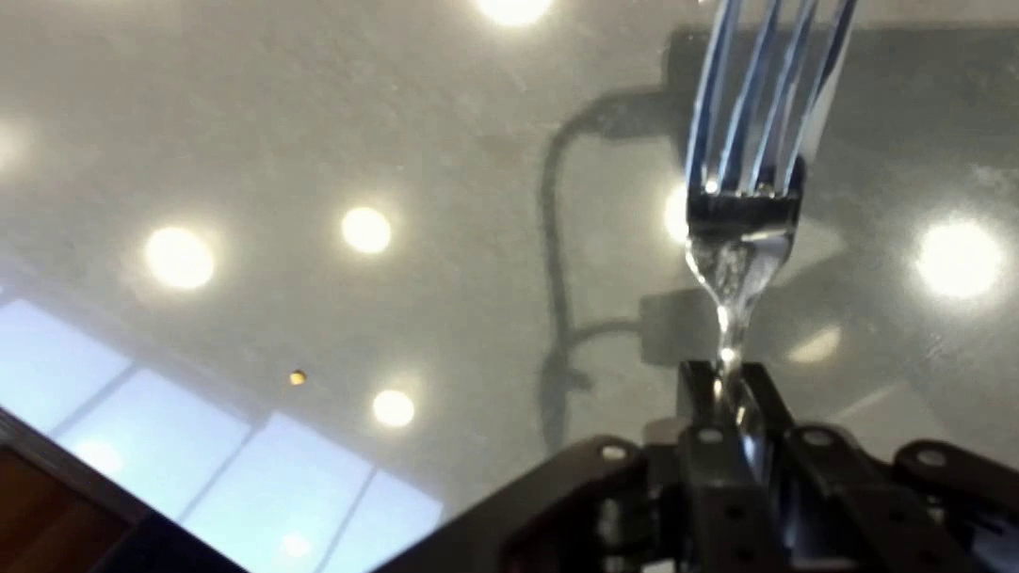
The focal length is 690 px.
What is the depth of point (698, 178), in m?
0.151
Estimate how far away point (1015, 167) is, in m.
0.234
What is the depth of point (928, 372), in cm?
27.9
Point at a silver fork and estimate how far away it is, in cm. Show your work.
Pixel: (742, 189)
Endpoints: (686, 173), (799, 203)
Apparent size = √((799 − 686)² + (203 − 173)²) = 117 px
Actual size ≈ 2.6 cm
Distance from the camera = focal length × actual size / apparent size = 690 × 2.6 / 117 = 15.3 cm
